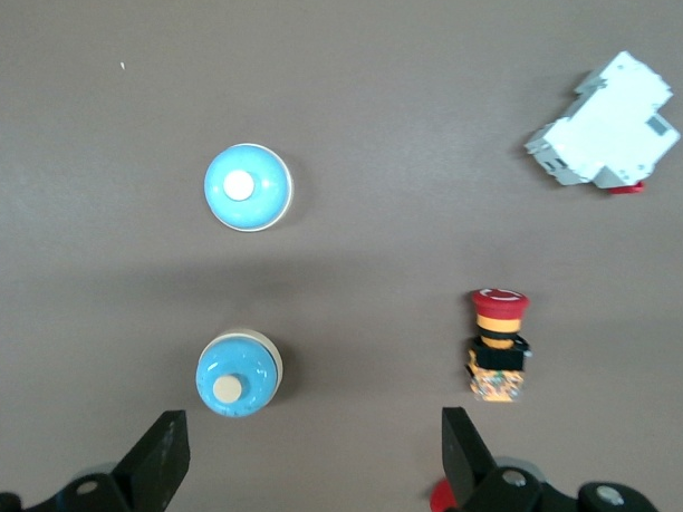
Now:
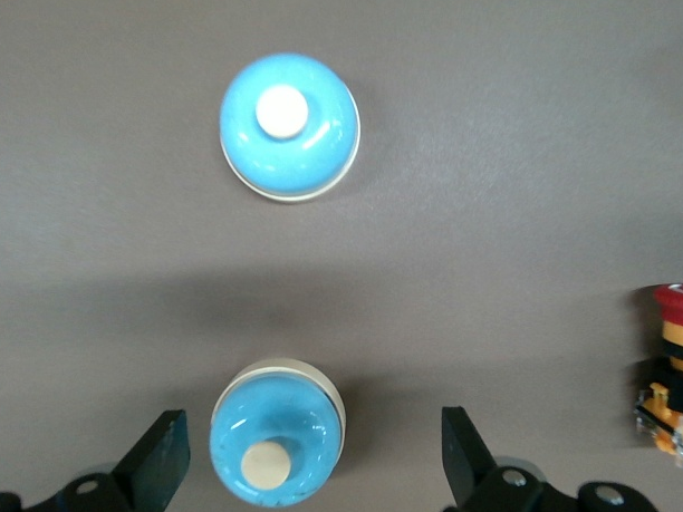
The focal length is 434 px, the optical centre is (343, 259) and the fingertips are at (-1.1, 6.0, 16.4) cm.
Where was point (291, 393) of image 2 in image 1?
[246, 349]
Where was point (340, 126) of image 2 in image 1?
[276, 191]
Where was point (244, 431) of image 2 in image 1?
[216, 369]
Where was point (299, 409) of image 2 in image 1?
[250, 359]
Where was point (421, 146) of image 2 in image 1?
[332, 197]
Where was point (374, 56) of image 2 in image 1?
[303, 139]
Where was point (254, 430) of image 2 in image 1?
[222, 369]
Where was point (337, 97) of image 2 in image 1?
[273, 174]
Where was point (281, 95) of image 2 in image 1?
[238, 176]
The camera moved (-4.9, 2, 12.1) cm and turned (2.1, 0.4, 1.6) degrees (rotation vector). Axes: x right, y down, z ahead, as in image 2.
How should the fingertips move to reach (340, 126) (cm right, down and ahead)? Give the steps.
In image 1: (276, 191)
Lens distortion: small
With the camera's turn undone = (276, 191) rotated by (-2.1, -0.4, -1.6) degrees = (272, 209)
Disparity in y = 209 - 126 = 83 px
Pixels from centre = 209 - 259 = -50 px
Depth = (focal length * move down - pixels from centre * move ahead) / disparity = (434 * 2 - (-50) * 12.1) / 83 = (868 - (-605)) / 83 = 1473 / 83 = 17.7 cm
Right of the camera = (x - centre x) * depth / focal length = (340 - 343) * 17.7 / 434 = -0.1 cm
Down from the camera = (y - centre y) * depth / focal length = (126 - 259) * 17.7 / 434 = -5.4 cm
From the fingertips = (right, down, depth) - fingertips = (-0.1, -5.4, 17.7) - (-1.1, 6.0, 16.4) = (1.0, -11.4, 1.3) cm
Would closing now pinch that exact spot? no
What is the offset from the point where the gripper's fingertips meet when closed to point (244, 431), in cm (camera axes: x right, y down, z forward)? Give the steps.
In image 1: (216, 369)
Lens distortion: small
With the camera's turn undone = (216, 369) rotated by (-2.1, -0.4, -1.6) degrees = (215, 390)
Disparity in y = 390 - 431 = -41 px
Pixels from centre = 390 - 259 = 131 px
Depth = (focal length * move down - pixels from centre * move ahead) / disparity = (434 * 2 - 131 * 12.1) / (-41) = (868 - 1585.1) / (-41) = -717.1 / (-41) = 17.5 cm
Right of the camera = (x - centre x) * depth / focal length = (244 - 343) * 17.5 / 434 = -4.0 cm
Down from the camera = (y - centre y) * depth / focal length = (431 - 259) * 17.5 / 434 = 6.9 cm
From the fingertips = (right, down, depth) - fingertips = (-4.0, 6.9, 17.5) - (-1.1, 6.0, 16.4) = (-2.9, 0.9, 1.1) cm
Would closing now pinch that exact spot? maybe
